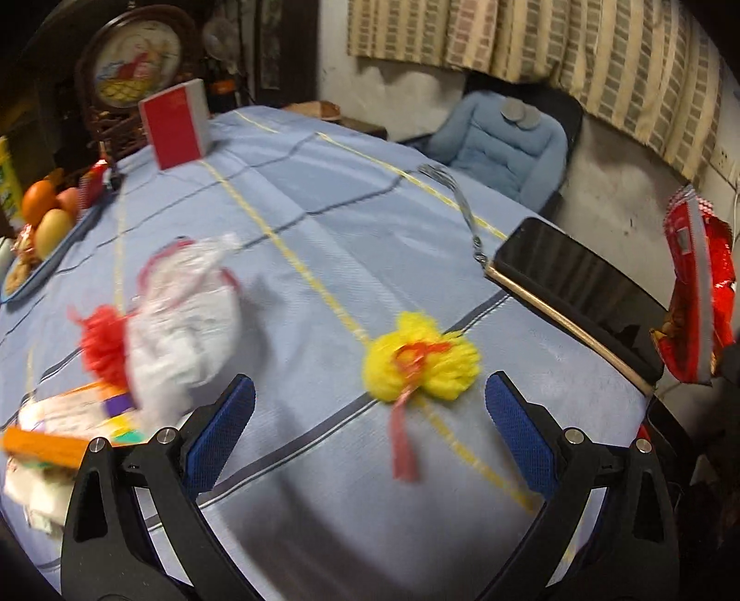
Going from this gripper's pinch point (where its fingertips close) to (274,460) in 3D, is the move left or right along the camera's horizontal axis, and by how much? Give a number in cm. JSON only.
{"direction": "left", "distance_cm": 4.8}

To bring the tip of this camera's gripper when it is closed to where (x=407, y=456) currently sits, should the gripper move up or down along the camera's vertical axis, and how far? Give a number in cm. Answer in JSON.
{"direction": "down", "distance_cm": 4.3}

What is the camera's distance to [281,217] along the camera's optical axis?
0.812 ft

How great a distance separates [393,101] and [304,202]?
117.6 cm

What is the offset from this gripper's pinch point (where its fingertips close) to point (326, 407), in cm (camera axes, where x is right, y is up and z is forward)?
(-2.3, -2.3, 0.8)

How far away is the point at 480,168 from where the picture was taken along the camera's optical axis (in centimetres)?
85.0

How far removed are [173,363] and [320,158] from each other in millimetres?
303

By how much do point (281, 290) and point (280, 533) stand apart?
15.2 centimetres

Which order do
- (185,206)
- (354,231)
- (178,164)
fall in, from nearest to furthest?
(354,231) < (185,206) < (178,164)

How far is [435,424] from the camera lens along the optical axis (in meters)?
0.133

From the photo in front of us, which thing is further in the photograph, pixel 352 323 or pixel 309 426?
pixel 352 323

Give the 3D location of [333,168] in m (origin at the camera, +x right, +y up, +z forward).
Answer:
(-0.044, 0.152, 0.312)

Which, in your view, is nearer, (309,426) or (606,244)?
(309,426)

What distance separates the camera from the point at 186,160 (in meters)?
0.368

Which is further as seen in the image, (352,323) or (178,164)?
(178,164)

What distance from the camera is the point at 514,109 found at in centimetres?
65.1

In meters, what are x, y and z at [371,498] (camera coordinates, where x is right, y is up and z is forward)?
(0.000, -0.094, 0.108)

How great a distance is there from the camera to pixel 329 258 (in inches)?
8.33

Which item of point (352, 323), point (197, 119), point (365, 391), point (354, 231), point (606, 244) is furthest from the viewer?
point (606, 244)

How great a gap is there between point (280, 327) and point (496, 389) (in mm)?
129

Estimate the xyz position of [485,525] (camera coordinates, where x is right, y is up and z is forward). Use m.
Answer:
(0.053, -0.106, 0.091)

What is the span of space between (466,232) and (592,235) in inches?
34.08

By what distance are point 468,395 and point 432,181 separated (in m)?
0.217

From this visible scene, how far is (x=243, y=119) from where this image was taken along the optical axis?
0.512 meters

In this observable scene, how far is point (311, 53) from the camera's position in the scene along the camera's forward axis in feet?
3.966

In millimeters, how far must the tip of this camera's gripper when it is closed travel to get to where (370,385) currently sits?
13

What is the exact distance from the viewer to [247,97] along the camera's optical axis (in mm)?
1705
